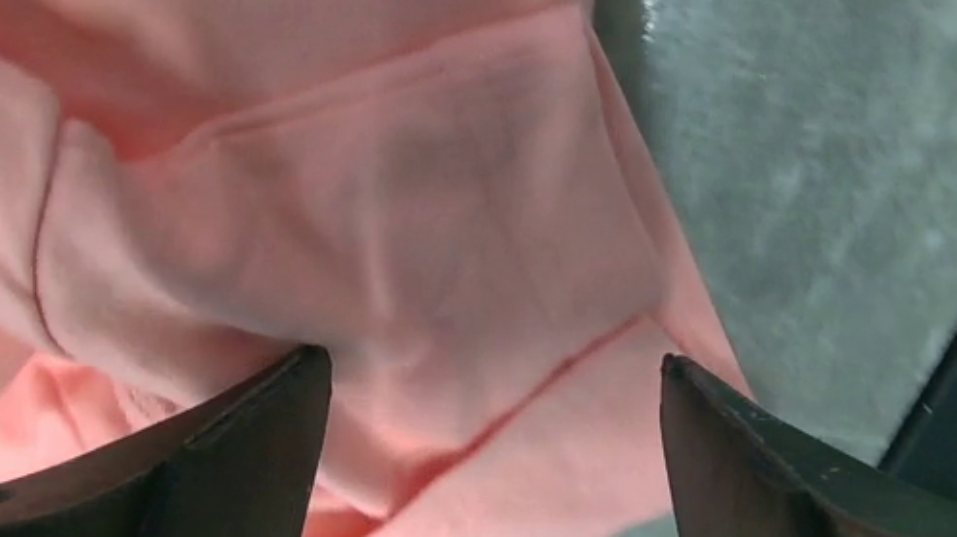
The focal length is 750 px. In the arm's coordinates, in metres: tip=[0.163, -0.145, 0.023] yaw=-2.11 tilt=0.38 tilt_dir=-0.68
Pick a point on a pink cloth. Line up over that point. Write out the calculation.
Pink cloth: at (263, 87)
Going straight down, the gripper lands at: (492, 348)
Offset right in the picture ≈ -0.038 m
Offset up in the picture ≈ 0.055 m
Picture right, in the arm's axes = (cos(yaw), sin(yaw)) = (cos(-2.11), sin(-2.11)) = (-0.513, -0.858)
Picture up, in the arm's axes = (-sin(yaw), cos(yaw)) = (0.858, -0.513)
Move = offset right × picture right + offset up × picture up = -0.038 × (-0.513, -0.858) + 0.055 × (0.858, -0.513) = (0.067, 0.004) m
Target = tip + move = (0.163, -0.145) + (0.067, 0.004) = (0.230, -0.141) m
Distance to move = √(0.067² + 0.004²) = 0.067 m
Lined up to begin with (within 0.02 m)? 0.067 ≥ 0.02, so no
